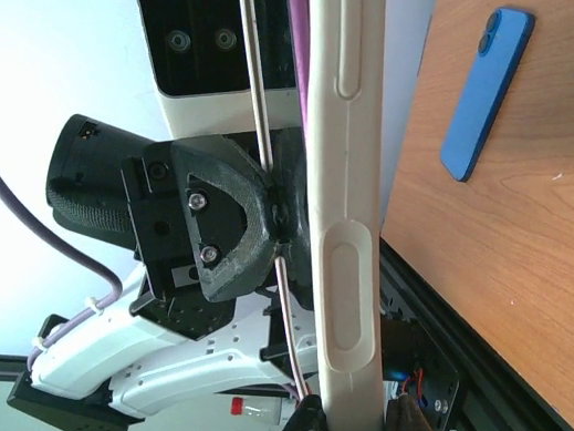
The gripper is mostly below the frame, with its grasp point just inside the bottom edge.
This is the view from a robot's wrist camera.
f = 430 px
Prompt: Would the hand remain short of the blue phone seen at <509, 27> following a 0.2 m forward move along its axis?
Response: Yes

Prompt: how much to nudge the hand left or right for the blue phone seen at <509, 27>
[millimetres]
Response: 124 mm right, approximately.

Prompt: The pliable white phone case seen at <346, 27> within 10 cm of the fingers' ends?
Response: Yes

